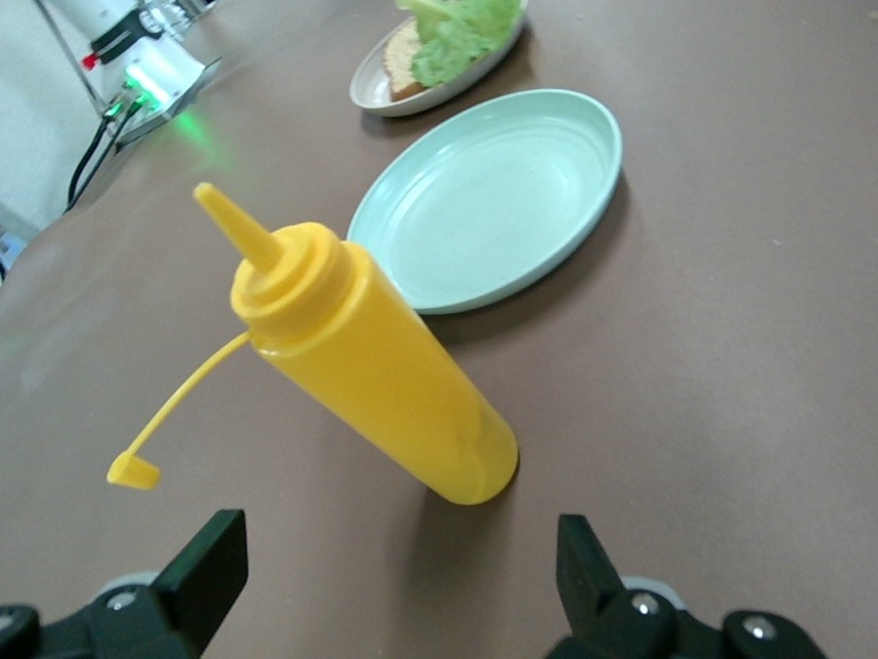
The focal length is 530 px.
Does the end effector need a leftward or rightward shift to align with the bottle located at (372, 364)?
My answer: left.
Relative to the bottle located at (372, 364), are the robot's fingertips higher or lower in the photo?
The robot's fingertips are lower in the photo.
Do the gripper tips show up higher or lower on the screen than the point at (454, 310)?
In the camera image, the gripper tips appear lower than the point at (454, 310).
